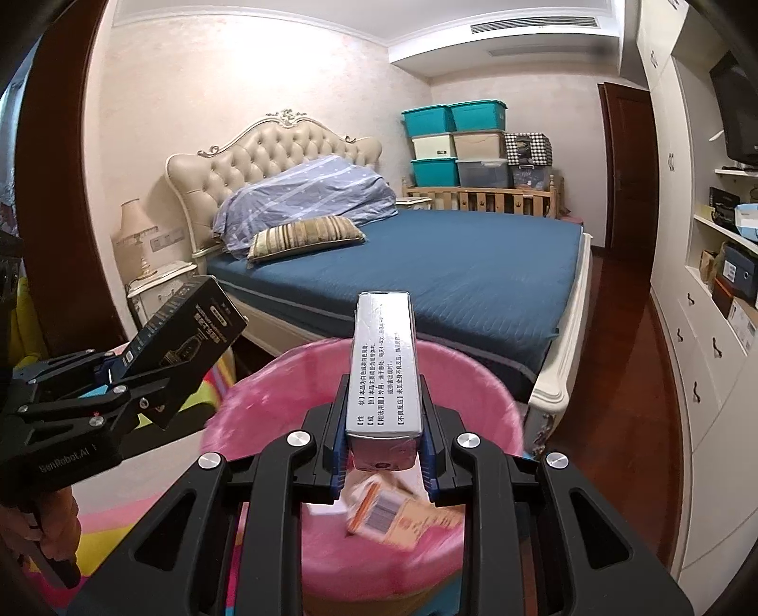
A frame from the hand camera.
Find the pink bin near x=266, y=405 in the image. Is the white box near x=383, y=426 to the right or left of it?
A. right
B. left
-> A
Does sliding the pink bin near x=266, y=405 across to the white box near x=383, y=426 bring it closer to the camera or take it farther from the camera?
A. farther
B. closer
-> B
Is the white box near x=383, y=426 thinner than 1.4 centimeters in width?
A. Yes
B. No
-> B
